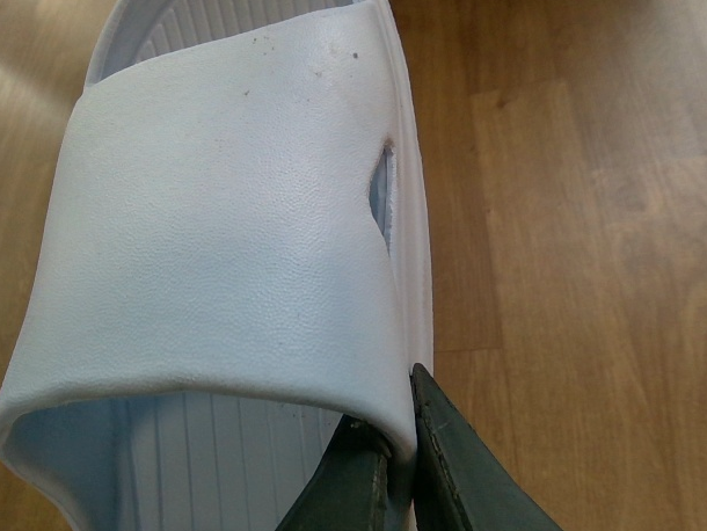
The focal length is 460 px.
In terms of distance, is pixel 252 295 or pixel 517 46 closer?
pixel 252 295

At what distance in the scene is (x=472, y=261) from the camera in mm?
453

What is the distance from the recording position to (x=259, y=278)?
73mm

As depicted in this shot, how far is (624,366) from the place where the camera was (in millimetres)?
377

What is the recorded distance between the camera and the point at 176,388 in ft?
0.218

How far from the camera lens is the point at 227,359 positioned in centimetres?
6.6

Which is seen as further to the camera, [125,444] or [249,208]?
[125,444]

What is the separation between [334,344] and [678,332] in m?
0.415

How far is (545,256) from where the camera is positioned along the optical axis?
437 millimetres

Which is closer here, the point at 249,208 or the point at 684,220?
the point at 249,208

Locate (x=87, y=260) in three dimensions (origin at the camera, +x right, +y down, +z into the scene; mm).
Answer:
(-46, -1, 80)

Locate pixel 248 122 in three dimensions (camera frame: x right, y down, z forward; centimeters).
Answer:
(-2.0, -2.7, 8.9)

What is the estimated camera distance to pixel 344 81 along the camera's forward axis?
97 millimetres

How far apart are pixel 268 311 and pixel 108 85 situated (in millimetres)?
73

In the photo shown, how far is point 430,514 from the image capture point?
0.072 metres

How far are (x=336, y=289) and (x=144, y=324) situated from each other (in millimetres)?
30

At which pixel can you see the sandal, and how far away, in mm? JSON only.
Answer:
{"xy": [233, 224], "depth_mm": 78}

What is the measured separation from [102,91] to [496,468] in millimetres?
111
